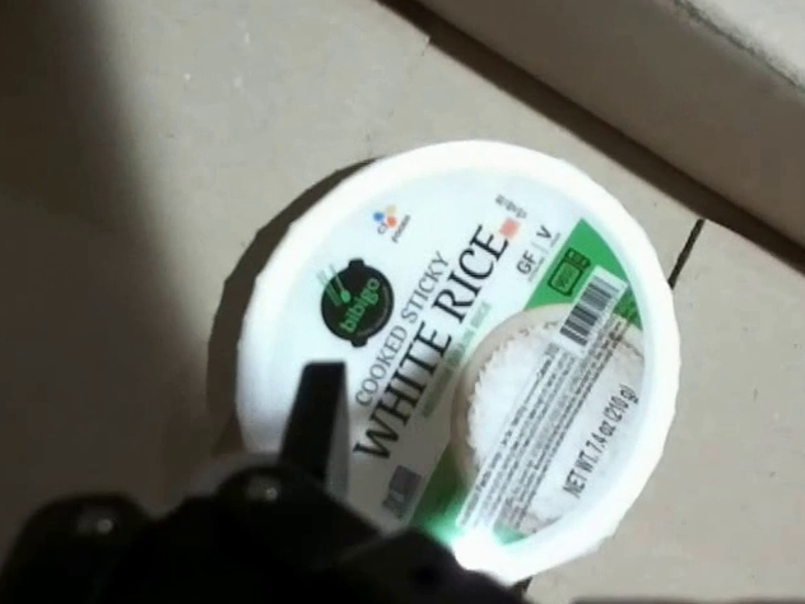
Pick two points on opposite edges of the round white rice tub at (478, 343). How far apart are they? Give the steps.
Real size ≈ 14.3 cm
Edge pixels: (262, 230), (662, 446)
Size in pixels = √((662 − 262)² + (446 − 230)²) = 455 px
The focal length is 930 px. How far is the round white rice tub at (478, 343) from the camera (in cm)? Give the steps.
Depth = focal length × real size / size in pixels = 930 × 14.3 / 455 = 29.2 cm
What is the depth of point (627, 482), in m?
0.295
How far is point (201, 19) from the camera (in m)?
0.280
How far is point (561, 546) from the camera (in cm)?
29.3
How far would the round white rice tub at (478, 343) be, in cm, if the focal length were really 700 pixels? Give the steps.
Depth = focal length × real size / size in pixels = 700 × 14.3 / 455 = 22.0 cm
